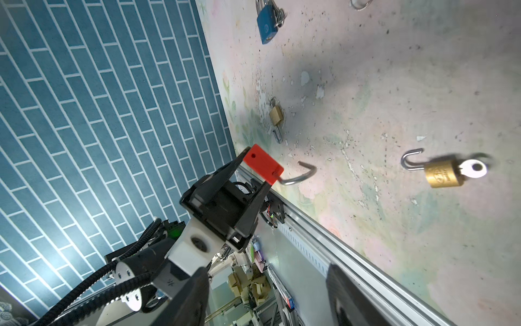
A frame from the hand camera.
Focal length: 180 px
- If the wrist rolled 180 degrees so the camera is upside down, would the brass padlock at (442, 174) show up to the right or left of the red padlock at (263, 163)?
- Left
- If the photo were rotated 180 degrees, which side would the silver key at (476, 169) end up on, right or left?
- Left
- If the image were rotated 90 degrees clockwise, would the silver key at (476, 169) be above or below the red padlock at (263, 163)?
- Below
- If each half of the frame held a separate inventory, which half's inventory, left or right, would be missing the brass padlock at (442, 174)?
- Left
